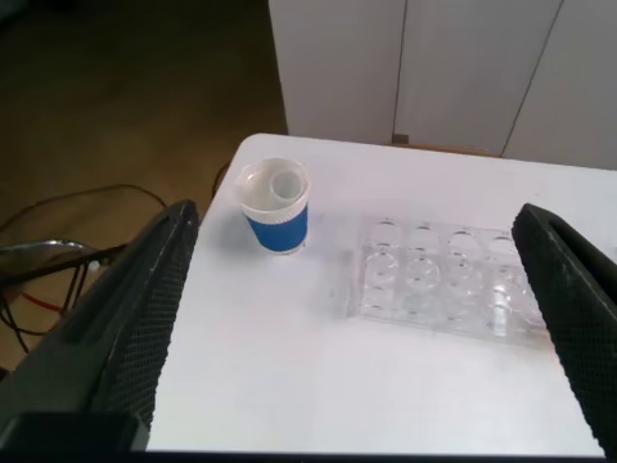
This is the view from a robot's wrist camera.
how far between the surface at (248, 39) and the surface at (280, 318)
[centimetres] 208.1 centimetres
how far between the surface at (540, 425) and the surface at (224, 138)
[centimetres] 161.2 centimetres
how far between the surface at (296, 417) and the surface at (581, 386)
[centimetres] 32.9 centimetres
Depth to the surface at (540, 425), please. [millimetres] 356 millimetres
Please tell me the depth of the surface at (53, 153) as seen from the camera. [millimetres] 1799 millimetres
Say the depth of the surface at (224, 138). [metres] 1.761 metres
